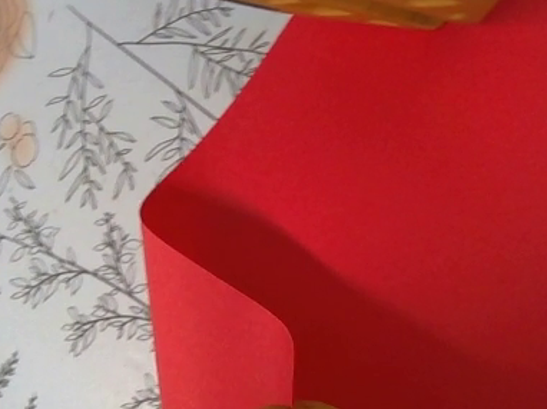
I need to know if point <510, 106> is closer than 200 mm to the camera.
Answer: Yes
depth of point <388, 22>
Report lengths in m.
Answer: 0.117
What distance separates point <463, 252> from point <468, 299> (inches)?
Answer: 0.4
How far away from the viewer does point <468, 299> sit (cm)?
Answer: 10.7
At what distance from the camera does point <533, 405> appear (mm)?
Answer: 100
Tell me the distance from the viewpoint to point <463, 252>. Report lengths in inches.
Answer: 4.3
